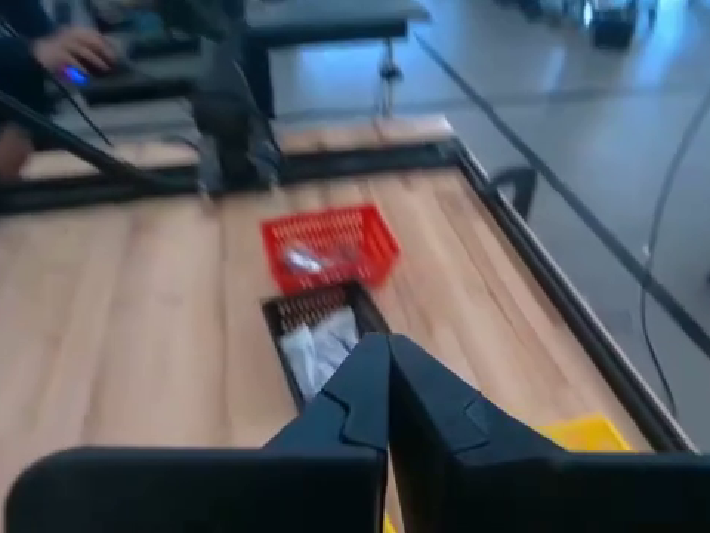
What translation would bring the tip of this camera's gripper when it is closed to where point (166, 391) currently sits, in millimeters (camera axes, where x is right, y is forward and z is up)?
(-200, 373, -107)

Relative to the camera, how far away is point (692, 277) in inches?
73.97

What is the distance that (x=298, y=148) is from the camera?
829 mm

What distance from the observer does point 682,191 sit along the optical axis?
232.6 centimetres

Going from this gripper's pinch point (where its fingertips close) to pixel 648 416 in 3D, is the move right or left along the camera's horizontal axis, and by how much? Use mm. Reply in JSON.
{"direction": "right", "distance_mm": 269}

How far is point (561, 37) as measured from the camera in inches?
156.23

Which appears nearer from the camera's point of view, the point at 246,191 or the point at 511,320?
the point at 511,320

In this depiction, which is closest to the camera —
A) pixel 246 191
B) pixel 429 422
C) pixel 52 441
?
pixel 429 422

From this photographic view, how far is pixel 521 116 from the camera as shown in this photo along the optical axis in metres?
2.89

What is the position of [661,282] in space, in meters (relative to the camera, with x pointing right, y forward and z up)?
(1.181, 1.857, -0.060)

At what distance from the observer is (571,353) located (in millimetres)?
529

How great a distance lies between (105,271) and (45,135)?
211 millimetres

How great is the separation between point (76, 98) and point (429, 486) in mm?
1052

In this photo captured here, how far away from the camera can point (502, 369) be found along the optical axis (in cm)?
51.1

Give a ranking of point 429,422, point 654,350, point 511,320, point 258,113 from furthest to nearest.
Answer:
point 654,350 → point 258,113 → point 511,320 → point 429,422

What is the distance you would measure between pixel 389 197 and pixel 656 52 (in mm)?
4051

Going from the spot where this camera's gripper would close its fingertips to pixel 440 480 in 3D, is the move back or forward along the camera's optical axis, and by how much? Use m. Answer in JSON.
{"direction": "back", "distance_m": 0.046}

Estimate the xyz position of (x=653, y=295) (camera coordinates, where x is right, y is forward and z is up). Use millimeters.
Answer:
(1123, 1819, -109)

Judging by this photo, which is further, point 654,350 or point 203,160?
point 654,350

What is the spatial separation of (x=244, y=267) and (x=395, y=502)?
344mm

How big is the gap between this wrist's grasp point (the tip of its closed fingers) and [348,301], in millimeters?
436

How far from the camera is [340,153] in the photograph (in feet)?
2.68

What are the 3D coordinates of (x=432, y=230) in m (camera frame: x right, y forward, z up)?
(0.110, 0.688, 0.051)

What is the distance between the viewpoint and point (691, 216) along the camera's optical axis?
7.137 ft

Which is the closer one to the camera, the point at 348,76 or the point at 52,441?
the point at 52,441

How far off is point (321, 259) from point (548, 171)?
2146mm

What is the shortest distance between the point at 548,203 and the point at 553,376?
1.94 metres
